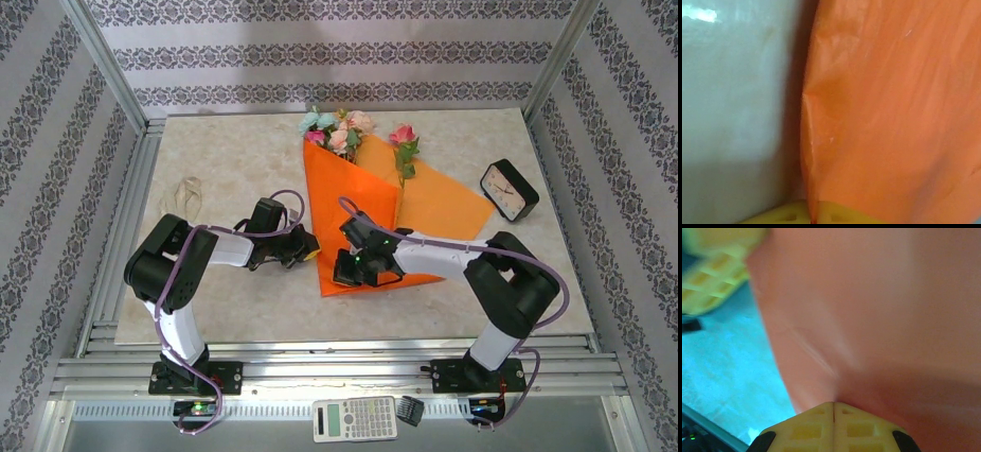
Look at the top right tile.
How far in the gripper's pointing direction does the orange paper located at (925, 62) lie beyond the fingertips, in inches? 1.6
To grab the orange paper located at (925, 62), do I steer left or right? right
